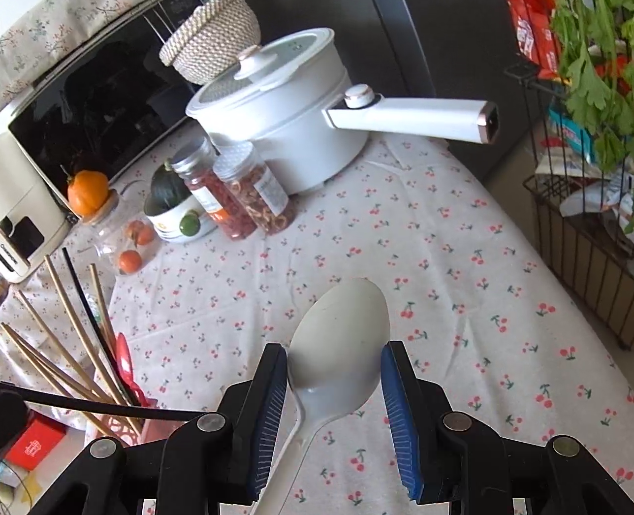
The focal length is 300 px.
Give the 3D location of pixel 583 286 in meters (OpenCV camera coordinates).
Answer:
(0.421, 0.048, 0.467)

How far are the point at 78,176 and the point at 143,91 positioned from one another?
0.729 feet

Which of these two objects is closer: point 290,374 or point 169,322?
point 290,374

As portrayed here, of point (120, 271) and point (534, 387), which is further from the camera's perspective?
point (120, 271)

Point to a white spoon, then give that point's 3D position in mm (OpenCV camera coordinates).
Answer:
[341, 341], at (8, 28, 118)

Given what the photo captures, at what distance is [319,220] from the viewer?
475mm

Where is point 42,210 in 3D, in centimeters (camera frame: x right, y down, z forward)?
(-60.8, -10.0, 63.1)

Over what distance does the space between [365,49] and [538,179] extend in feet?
1.34

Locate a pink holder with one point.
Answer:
(135,430)

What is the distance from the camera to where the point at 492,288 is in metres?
0.30

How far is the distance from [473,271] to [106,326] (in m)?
0.32

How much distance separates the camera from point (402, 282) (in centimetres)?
35.6

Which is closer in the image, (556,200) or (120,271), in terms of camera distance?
(556,200)

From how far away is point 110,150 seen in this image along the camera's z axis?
0.62 m

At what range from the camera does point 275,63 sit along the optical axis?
0.44 metres

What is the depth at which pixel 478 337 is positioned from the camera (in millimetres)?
279

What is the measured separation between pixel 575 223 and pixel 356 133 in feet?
1.10

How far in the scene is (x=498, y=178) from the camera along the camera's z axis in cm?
77.4

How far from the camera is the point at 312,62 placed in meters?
0.40
